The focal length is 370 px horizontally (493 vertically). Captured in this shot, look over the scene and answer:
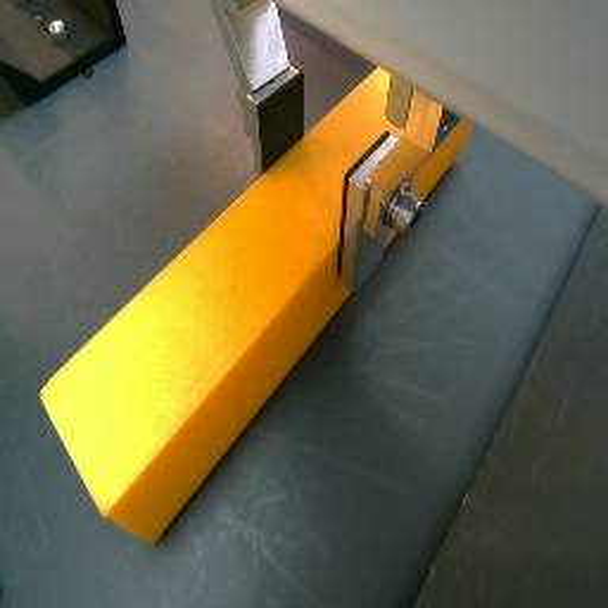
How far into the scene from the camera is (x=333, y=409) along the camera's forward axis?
146 millimetres

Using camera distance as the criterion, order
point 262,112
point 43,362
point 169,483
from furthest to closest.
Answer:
1. point 43,362
2. point 262,112
3. point 169,483

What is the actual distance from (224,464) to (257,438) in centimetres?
1.4

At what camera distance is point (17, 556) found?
12.5 centimetres

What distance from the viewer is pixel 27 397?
147 mm

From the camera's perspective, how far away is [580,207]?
0.190 m

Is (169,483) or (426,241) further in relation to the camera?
(426,241)

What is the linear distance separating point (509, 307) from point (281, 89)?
0.122 m

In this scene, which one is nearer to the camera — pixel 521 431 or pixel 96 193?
pixel 521 431

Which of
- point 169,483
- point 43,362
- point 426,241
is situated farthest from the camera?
point 426,241

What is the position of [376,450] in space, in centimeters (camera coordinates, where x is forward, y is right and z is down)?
(14.0, 3.0, 4.2)

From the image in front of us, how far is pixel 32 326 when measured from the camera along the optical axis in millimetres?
159

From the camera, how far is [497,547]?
109 mm

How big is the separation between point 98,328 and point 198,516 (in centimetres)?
7.6

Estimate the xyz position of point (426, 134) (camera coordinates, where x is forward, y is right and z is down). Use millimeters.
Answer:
(99, 35, -34)

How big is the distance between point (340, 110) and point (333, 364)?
79 mm

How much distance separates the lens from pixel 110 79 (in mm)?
229

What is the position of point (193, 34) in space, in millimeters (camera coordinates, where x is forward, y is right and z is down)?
(249, -70, -137)

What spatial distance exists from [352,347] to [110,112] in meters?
0.176

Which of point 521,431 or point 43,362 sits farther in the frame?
point 43,362

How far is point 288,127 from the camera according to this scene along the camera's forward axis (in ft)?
0.466

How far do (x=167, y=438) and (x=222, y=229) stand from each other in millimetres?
55

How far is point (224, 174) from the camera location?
0.644 ft
